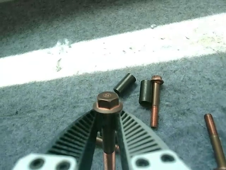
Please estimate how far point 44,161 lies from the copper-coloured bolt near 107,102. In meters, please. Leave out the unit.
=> 0.05
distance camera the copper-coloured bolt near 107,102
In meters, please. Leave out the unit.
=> 0.10
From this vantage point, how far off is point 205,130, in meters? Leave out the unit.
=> 0.21
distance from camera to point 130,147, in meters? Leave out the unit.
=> 0.08
